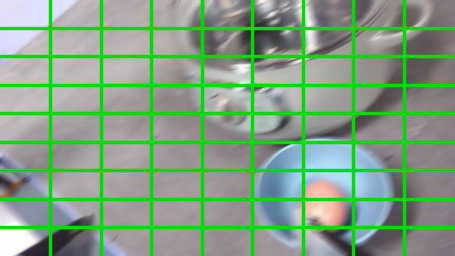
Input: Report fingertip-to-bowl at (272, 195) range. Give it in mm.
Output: About 266 mm straight-line.
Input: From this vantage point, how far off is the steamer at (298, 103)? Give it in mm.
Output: That's 378 mm.
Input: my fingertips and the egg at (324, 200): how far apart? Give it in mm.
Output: 254 mm, roughly.
